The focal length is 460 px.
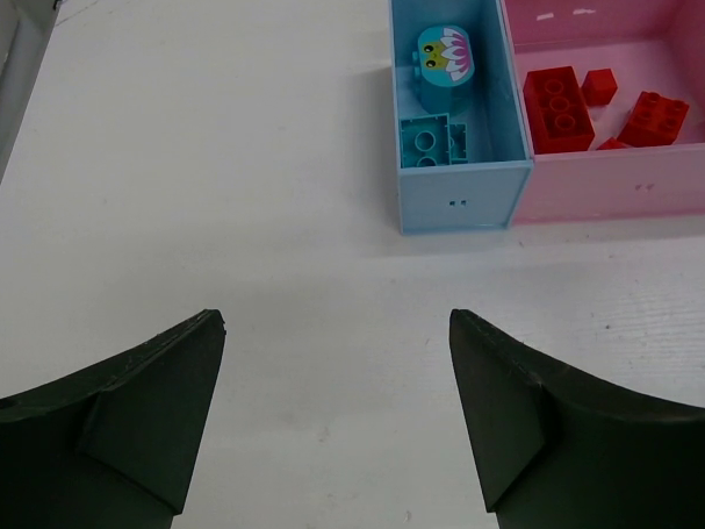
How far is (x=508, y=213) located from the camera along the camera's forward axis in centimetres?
29.7

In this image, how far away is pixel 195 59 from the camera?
16.46 inches

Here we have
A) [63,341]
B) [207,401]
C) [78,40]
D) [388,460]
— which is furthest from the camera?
[78,40]

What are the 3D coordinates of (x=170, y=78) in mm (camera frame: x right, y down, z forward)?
(-166, -169, 412)

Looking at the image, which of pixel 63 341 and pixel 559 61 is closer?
pixel 63 341

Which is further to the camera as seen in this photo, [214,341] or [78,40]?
[78,40]

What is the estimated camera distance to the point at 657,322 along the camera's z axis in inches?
10.85

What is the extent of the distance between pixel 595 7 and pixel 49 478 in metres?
0.420

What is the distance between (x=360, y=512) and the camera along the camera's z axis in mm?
252

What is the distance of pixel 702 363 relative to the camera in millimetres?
263

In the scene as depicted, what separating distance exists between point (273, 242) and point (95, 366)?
0.236 m

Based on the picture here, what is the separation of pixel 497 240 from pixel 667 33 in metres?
0.227

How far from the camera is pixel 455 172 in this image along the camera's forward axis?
0.251 metres

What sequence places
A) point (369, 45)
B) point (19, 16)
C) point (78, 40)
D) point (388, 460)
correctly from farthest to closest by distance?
point (19, 16), point (78, 40), point (369, 45), point (388, 460)

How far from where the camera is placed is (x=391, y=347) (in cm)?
28.9

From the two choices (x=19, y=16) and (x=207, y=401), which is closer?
(x=207, y=401)

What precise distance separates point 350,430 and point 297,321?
78 mm

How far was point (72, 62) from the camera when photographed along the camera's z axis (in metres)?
0.436

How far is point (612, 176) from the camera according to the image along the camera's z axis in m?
0.260

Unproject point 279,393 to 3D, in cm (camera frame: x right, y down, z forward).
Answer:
(-4.6, 8.1, 28.5)

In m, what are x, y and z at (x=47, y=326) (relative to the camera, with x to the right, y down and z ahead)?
(-0.220, 0.044, 0.322)

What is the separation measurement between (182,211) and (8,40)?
418 millimetres

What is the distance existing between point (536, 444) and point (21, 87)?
67.4cm
